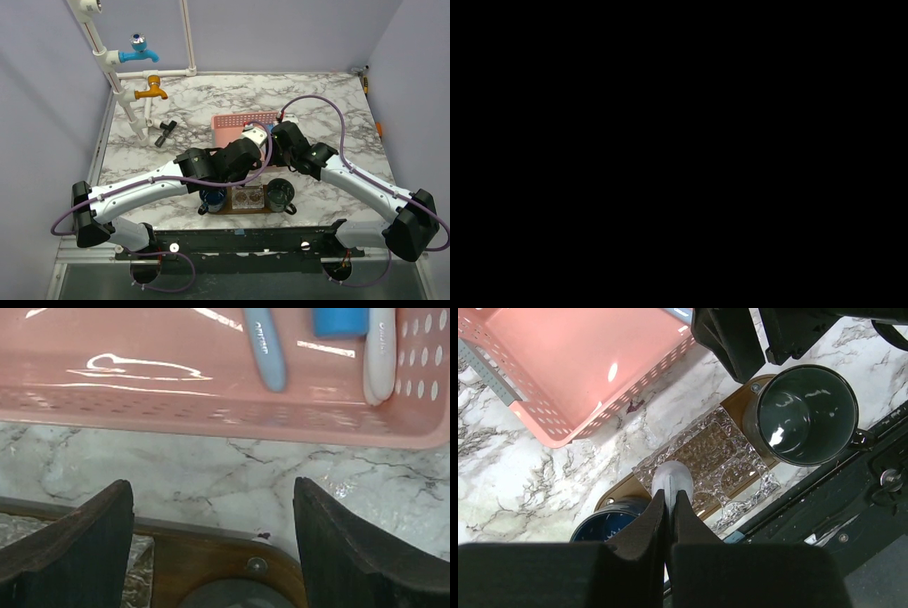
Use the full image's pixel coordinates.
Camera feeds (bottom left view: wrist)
How far are the tips of the gripper jaws from the tray at (198, 553)? A rough figure will do. around 119 mm
